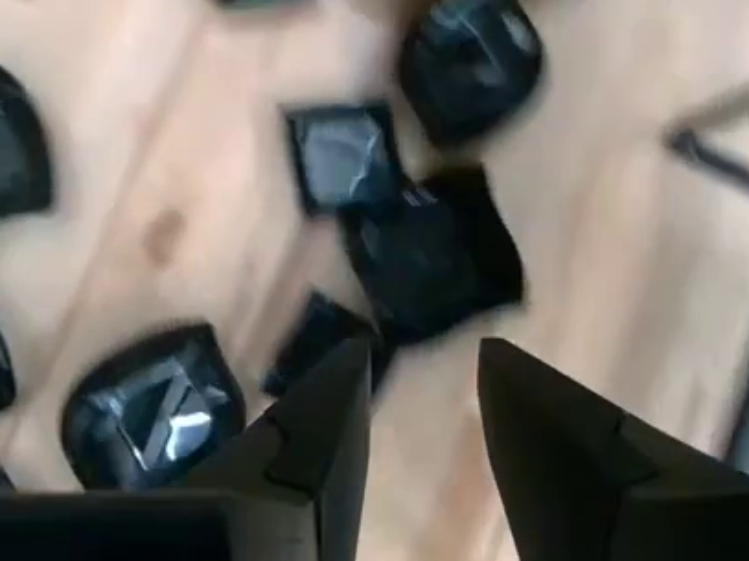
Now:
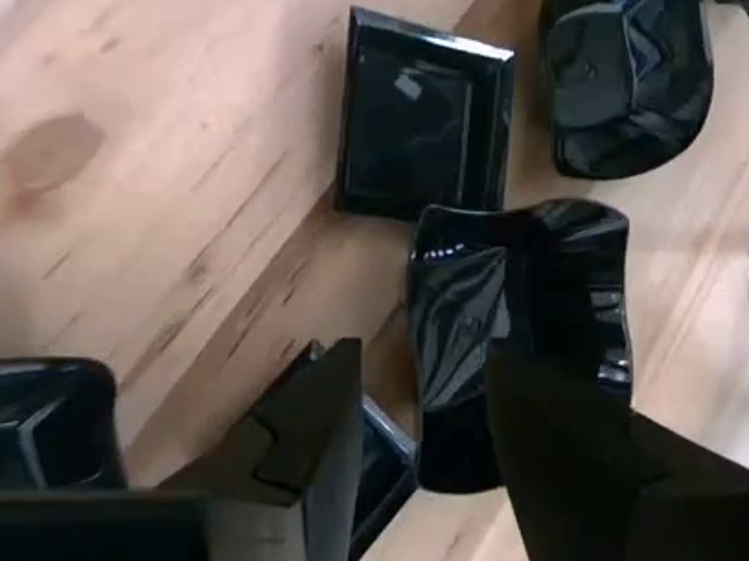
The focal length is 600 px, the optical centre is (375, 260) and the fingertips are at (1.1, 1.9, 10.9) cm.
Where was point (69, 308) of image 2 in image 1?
[191, 301]
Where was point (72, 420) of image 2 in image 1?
[199, 354]
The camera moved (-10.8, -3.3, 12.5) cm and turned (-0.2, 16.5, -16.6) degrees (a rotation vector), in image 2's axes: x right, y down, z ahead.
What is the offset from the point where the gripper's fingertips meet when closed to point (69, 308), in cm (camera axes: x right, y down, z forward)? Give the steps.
Same point in image 1: (191, 301)
Lens distortion: small
Corrected for the turn = (191, 301) rotated by (0.2, -16.5, 16.6) degrees = (-25, 215)
Parallax in x = -25 - 69 = -94 px
Pixels from centre = -25 - 375 = -400 px
Depth = (focal length * move right - pixels from centre * move ahead) / parallax = (600 * (-10.8) - (-400) * 12.5) / (-94) = (-6480 - (-5000)) / (-94) = -1480 / (-94) = 15.7 cm
Right of the camera = (x - centre x) * depth / focal length = (69 - 375) * 15.7 / 600 = -8.0 cm
Down from the camera = (y - centre y) * depth / focal length = (308 - 260) * 15.7 / 600 = 1.3 cm
From the fingertips = (right, down, depth) - fingertips = (-8.0, 1.3, 15.7) - (1.1, 1.9, 10.9) = (-9.1, -0.6, 4.8) cm
Between the fingers? no
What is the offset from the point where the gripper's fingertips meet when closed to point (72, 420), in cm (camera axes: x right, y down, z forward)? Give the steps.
Same point in image 1: (199, 354)
Lens distortion: small
Corrected for the turn = (199, 354) rotated by (0.2, -16.5, 16.6) degrees = (-34, 276)
Parallax in y = 276 - 420 = -144 px
Pixels from centre = 276 - 260 = 16 px
Depth = (focal length * move down - pixels from centre * move ahead) / parallax = (600 * (-3.3) - 16 * 12.5) / (-144) = (-1980 - 200) / (-144) = -2180 / (-144) = 15.1 cm
Right of the camera = (x - centre x) * depth / focal length = (72 - 375) * 15.1 / 600 = -7.6 cm
Down from the camera = (y - centre y) * depth / focal length = (420 - 260) * 15.1 / 600 = 4.0 cm
From the fingertips = (right, down, depth) - fingertips = (-7.6, 4.0, 15.1) - (1.1, 1.9, 10.9) = (-8.7, 2.1, 4.2) cm
Between the fingers? no
